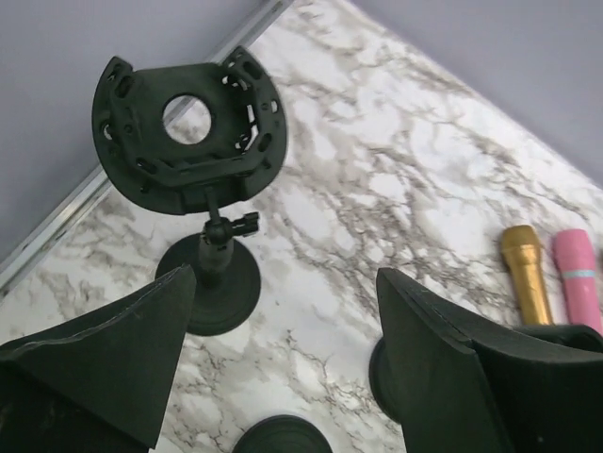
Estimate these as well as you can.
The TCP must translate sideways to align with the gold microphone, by 11.5 inches to the right.
